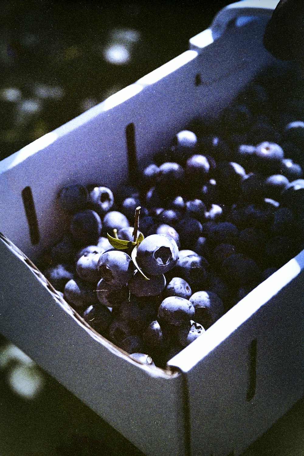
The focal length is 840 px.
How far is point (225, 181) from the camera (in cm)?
38.2
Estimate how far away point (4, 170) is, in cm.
34.8
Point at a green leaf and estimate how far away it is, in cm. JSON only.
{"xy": [136, 262], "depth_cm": 31.6}
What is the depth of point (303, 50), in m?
0.37
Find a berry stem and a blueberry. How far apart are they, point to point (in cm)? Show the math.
Berry stem: at (136, 222), depth ≈ 31.4 cm
Blueberry: at (157, 254), depth ≈ 31.2 cm
Gap in the image plane ≈ 1.4 cm
Depth gap = 31.4 - 31.2 = 0.2 cm
Distance = √(gap in the image plane² + depth gap²) = √(1.4² + 0.2²) = 1.4 cm
